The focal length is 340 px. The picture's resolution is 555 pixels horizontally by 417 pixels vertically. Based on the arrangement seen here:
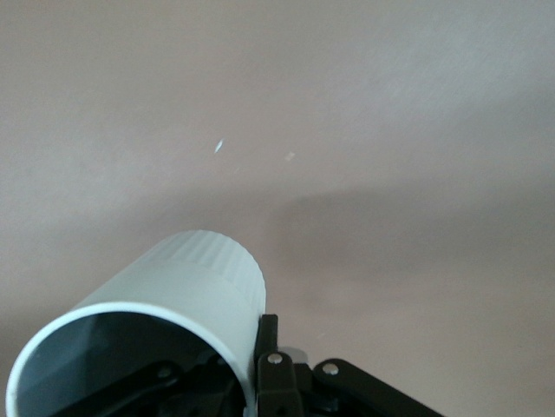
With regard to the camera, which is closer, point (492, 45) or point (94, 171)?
point (492, 45)

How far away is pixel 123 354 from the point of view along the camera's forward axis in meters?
0.169

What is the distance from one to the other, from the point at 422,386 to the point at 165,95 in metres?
0.351

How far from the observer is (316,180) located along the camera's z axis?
0.932ft

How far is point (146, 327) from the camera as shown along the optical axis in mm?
182

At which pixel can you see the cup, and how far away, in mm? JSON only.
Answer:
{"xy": [173, 295], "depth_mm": 119}

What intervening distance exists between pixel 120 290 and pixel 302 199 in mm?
189

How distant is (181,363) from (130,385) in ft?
0.293

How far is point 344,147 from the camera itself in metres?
0.277

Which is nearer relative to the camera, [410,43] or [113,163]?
[410,43]

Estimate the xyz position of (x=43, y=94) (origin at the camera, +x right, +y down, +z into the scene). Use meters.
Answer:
(-0.205, -0.100, 0.289)

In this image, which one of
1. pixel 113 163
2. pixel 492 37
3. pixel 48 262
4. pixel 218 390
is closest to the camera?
pixel 218 390

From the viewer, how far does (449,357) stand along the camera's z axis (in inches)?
12.03

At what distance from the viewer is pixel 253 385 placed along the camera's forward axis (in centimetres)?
11.7

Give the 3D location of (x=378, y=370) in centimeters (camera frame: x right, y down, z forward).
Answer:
(9.3, 15.1, 31.4)

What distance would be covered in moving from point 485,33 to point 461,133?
74 millimetres

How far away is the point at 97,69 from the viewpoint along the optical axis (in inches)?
11.05

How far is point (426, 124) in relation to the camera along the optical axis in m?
0.268
